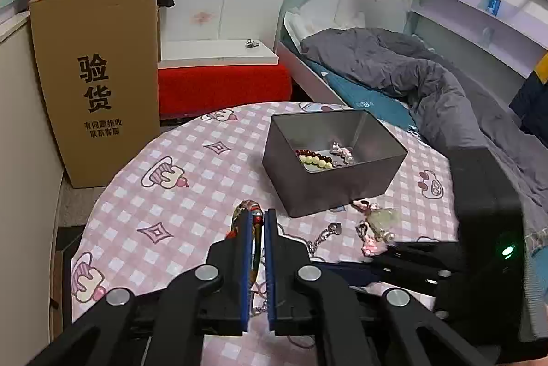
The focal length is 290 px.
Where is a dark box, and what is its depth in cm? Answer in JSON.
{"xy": [305, 191], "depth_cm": 26.6}
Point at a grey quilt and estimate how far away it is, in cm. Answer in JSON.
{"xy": [454, 112], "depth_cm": 86.0}
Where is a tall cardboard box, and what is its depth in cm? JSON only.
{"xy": [95, 33], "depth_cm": 74.1}
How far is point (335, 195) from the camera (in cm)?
29.0
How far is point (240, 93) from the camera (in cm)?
150.4
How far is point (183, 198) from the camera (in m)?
0.289
